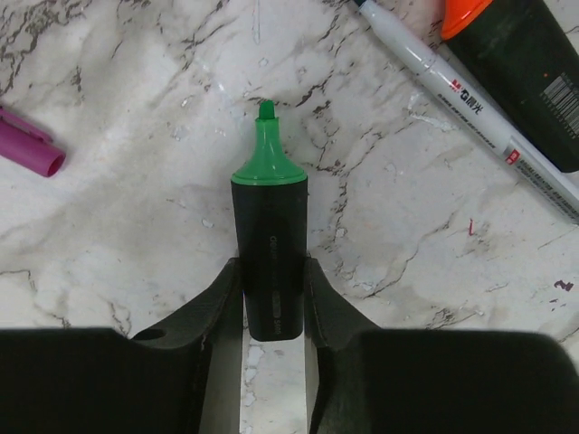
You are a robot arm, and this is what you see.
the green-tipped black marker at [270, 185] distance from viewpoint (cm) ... 12.0
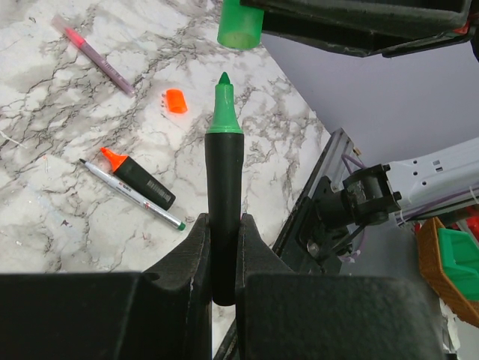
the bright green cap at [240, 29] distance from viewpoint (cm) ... 10.4
